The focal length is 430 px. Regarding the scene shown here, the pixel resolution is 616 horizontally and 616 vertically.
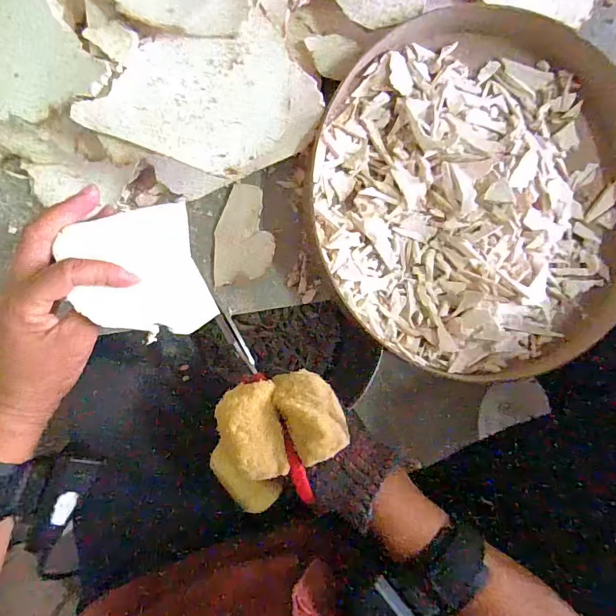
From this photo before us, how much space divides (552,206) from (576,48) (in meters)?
0.142

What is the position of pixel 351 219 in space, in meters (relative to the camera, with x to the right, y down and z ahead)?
(0.036, -0.076, 0.371)

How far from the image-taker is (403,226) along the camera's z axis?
37.8 centimetres

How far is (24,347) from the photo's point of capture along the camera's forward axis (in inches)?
10.45

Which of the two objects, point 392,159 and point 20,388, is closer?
point 20,388

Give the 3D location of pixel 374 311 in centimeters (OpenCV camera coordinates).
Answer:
(5.6, 0.3, 37.4)

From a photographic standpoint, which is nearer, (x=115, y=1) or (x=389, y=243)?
(x=115, y=1)

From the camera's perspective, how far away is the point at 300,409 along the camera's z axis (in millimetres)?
265

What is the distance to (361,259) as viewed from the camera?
37.4 centimetres

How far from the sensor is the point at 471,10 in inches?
14.65

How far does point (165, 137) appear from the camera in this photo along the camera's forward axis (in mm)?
291

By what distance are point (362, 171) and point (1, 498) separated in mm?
357

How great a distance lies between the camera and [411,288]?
38.1cm

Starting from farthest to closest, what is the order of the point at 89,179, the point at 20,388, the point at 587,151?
the point at 587,151 → the point at 89,179 → the point at 20,388

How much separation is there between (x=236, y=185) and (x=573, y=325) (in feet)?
1.069

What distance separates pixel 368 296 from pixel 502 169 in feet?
0.510

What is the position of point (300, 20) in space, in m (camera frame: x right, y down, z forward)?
(-0.007, -0.248, 0.372)

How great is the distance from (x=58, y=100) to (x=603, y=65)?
0.450m

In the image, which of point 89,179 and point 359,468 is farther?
point 89,179

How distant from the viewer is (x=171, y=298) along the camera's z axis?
30.9cm

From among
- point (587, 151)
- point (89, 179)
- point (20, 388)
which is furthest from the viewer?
point (587, 151)

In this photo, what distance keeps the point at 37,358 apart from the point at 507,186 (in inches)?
14.67

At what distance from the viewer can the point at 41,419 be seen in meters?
0.280
